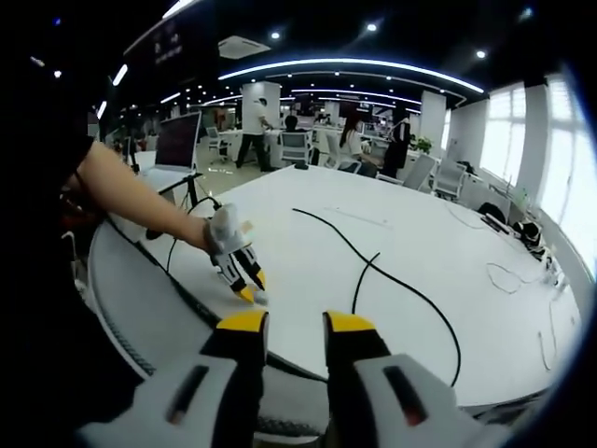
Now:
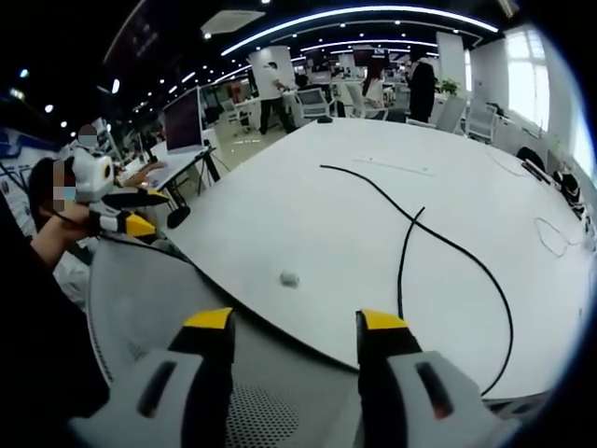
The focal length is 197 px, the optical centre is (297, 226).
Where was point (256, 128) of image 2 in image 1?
[233, 160]
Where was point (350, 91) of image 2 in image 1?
[328, 139]
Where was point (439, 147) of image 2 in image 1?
[402, 202]
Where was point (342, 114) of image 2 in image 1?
[316, 161]
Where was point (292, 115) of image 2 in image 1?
[269, 154]
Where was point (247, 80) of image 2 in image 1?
[234, 110]
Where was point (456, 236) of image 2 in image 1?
[406, 277]
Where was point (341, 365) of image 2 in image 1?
[303, 373]
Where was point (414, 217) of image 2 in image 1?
[370, 260]
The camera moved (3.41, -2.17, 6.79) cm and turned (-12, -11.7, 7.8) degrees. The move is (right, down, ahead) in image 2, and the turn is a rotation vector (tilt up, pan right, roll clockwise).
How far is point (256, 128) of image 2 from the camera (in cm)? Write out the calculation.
In image 1: (233, 160)
Lens distortion: too large to triangulate
Depth ~ 445.5 cm
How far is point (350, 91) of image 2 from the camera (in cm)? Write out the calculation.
In image 1: (328, 139)
Lens distortion: too large to triangulate
Depth ~ 222.8 cm
